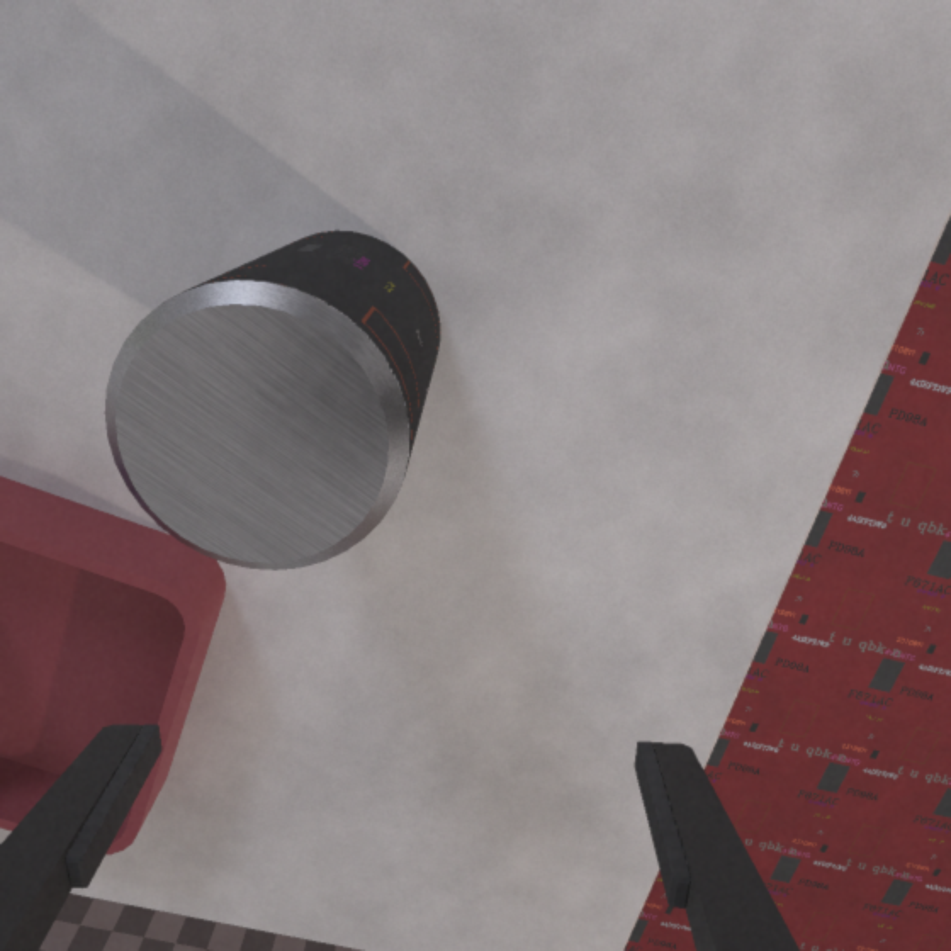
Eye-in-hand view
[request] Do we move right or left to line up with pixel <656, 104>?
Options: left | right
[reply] right
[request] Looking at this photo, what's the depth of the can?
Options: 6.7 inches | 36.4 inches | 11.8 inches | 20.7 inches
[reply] 6.7 inches
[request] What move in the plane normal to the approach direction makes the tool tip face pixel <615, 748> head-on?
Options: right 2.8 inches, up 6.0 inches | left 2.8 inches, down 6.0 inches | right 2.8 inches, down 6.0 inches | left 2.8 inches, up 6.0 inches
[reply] right 2.8 inches, down 6.0 inches
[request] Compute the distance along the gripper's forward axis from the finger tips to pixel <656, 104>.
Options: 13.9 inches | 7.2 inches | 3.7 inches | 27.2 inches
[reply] 7.2 inches
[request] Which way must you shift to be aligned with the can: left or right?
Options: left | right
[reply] left
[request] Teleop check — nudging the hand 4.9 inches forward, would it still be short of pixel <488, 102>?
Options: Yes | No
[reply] Yes
